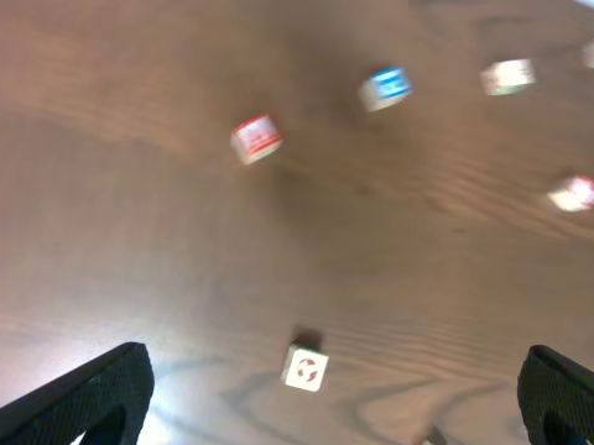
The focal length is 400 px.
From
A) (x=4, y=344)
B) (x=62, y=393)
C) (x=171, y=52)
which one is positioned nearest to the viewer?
(x=62, y=393)

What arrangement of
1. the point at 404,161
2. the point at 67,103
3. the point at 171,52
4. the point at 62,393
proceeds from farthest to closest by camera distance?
the point at 404,161 > the point at 171,52 > the point at 67,103 > the point at 62,393

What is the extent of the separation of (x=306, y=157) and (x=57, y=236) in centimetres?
23.5

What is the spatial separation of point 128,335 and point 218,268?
3.71 inches

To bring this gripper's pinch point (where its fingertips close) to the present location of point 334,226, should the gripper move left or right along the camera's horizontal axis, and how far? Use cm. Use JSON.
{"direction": "right", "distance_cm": 3.2}

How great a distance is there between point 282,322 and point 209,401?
0.309ft

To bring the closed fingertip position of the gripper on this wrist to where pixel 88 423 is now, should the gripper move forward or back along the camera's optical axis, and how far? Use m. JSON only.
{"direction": "back", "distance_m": 0.018}

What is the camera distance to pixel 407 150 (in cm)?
43.9

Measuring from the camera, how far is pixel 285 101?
0.419 meters

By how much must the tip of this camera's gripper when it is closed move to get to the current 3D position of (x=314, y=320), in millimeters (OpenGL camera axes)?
(11, -63, -299)

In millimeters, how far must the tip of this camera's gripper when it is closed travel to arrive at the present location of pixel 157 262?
309

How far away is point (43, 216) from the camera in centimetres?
36.2

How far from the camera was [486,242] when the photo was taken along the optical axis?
1.457ft

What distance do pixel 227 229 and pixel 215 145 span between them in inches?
3.26

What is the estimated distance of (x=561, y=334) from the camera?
17.62 inches

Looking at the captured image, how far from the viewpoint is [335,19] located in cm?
44.4

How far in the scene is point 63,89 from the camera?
37.9 cm

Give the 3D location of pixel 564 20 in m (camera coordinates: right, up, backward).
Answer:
(0.365, 0.277, -0.514)

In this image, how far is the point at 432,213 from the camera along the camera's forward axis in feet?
1.427

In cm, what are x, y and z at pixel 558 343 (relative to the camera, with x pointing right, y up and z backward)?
(30.9, -14.3, -44.6)

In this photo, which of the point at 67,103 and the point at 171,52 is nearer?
the point at 67,103

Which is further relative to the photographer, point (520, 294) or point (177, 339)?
point (520, 294)

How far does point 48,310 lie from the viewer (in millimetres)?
353

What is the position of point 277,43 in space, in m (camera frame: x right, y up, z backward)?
(-0.019, 0.188, -0.426)

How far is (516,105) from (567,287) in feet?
0.764

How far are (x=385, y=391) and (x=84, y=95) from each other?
402mm

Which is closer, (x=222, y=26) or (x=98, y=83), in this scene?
(x=98, y=83)
